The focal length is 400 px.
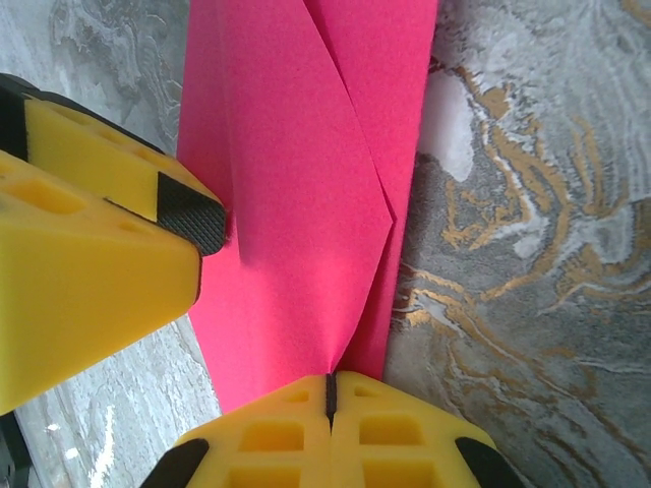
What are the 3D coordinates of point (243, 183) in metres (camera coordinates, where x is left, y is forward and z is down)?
(0.021, 0.102, -0.016)

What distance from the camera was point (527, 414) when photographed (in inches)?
2.79

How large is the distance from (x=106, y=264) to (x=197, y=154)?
65mm

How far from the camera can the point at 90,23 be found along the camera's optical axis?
174 mm

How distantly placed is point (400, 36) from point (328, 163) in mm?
29

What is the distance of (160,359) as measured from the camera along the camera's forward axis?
15.6 cm

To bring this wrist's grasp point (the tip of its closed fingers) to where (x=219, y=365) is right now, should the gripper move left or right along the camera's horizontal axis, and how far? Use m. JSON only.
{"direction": "left", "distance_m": 0.036}

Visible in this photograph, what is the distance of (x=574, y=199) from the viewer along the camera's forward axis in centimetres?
6.4

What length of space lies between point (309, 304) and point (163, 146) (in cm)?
8.8

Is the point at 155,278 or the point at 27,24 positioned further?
the point at 27,24

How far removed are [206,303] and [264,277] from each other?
3.8 centimetres

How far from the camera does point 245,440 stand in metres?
0.067

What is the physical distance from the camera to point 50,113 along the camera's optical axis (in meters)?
0.107

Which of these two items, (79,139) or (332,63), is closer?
(332,63)

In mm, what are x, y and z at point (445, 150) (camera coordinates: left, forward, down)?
(-23, 77, -18)

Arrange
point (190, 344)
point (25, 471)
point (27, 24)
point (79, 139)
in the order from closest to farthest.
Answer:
point (79, 139) < point (190, 344) < point (27, 24) < point (25, 471)

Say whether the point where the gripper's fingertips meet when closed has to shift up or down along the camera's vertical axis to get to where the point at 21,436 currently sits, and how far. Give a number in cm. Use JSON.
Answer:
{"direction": "down", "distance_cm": 11.4}

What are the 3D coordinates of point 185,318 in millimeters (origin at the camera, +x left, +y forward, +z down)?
(51, 142, 27)

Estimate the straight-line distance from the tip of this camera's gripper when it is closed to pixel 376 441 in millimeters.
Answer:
22

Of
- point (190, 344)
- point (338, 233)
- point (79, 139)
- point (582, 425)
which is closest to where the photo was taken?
point (582, 425)

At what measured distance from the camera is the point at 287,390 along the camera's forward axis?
0.081 meters

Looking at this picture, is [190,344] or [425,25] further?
[190,344]

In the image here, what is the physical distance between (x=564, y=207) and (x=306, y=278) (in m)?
0.054

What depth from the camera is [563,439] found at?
0.068m

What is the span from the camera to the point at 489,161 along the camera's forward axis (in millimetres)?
72

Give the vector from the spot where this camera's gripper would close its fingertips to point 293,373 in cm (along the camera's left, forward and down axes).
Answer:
(1.0, 0.7, -0.3)

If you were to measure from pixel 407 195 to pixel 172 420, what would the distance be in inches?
5.19
